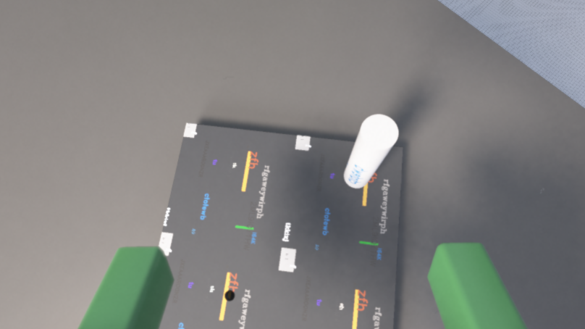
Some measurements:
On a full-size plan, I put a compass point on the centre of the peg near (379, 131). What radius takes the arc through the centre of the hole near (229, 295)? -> about 0.086 m
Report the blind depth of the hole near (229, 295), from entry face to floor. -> about 0.008 m
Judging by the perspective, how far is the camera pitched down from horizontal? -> about 74 degrees
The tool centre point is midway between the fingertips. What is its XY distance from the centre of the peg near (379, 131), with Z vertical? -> about 0.052 m
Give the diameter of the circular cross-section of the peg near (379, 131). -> about 0.013 m
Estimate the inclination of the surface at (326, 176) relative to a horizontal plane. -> about 0 degrees
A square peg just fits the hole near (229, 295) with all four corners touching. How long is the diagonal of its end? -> about 0.005 m
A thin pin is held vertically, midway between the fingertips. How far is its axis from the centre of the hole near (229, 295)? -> about 0.038 m
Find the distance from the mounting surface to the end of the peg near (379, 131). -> about 0.062 m
